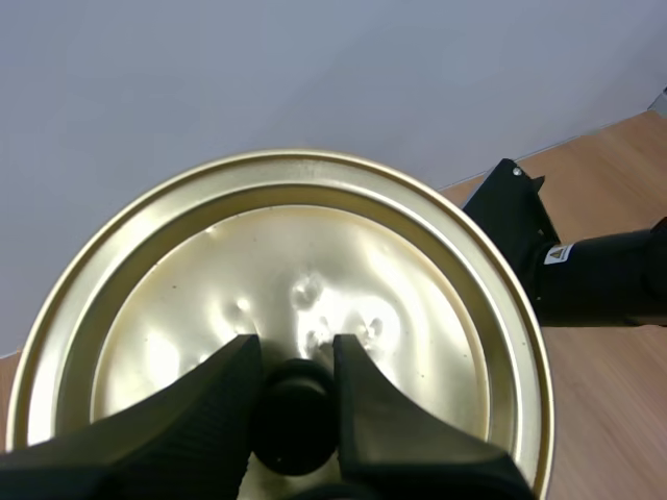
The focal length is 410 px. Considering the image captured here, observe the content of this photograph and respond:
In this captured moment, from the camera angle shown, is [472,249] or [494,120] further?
[494,120]

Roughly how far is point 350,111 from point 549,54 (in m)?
0.213

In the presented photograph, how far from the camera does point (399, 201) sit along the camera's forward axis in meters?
0.146

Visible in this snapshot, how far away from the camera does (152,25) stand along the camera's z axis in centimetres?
19.0

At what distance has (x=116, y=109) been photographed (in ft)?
0.710

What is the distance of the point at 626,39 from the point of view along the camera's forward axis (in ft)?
1.384

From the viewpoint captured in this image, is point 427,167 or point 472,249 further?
point 427,167

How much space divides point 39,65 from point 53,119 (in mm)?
30

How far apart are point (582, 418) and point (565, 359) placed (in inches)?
2.11

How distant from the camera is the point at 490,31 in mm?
311

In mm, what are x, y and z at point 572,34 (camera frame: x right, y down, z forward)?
(212, -197, 368)

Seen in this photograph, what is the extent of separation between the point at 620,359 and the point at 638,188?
25.5 cm

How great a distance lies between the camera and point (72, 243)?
0.281 meters

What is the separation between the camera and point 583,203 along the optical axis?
0.503 meters

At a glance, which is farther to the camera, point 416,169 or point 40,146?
point 416,169

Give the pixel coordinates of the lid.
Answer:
[314,261]

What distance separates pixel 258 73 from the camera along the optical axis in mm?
242

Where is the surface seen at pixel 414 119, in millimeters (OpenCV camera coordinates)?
(64, -114, 356)
